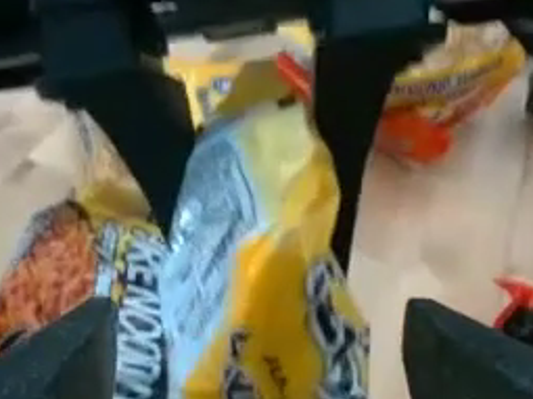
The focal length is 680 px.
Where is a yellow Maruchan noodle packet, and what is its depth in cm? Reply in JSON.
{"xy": [262, 320], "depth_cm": 11.0}
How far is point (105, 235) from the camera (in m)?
0.303
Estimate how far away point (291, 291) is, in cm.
11.0
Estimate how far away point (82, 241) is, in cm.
29.6
